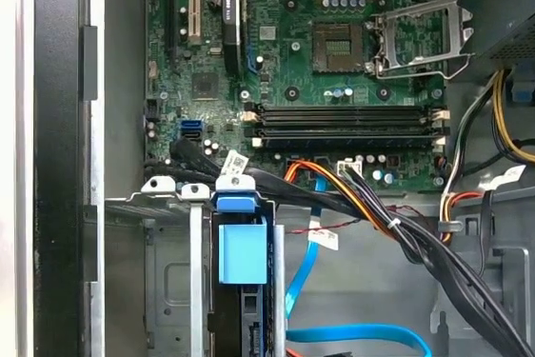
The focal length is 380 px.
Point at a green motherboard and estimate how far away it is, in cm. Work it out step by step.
Position in the image: (308, 49)
Opposite edges: (147, 96), (444, 96)
Size in the image = 444 − 147 = 297 px
Physical size ≈ 24.2 cm
Depth = focal length × physical size ÷ size in the image = 380 × 24.2 ÷ 297 = 31.0 cm
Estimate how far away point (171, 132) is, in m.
0.308
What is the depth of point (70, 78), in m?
0.152
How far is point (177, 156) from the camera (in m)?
0.273
